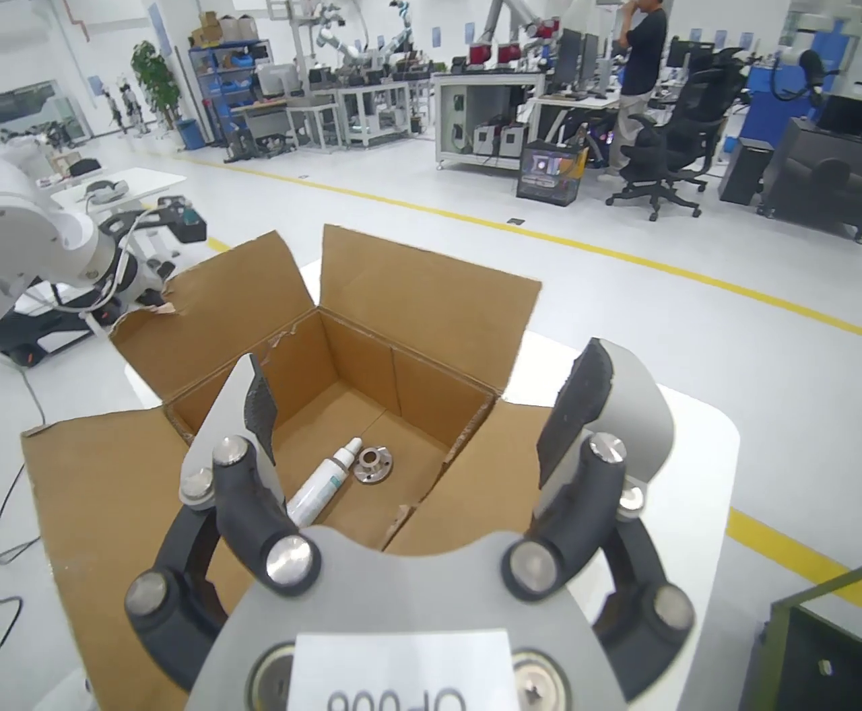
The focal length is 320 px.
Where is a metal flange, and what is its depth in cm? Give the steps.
Pixel: (372, 464)
Edges: (355, 465), (392, 465)
Size in pixels = 392 − 355 = 37 px
True size ≈ 5.1 cm
Distance = focal length × true size / size in pixels = 320 × 5.1 / 37 = 44.1 cm
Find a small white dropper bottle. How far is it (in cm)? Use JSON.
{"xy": [317, 485], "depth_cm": 40.4}
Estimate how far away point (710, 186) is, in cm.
266.2
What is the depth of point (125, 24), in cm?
425.9
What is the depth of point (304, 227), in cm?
262.9
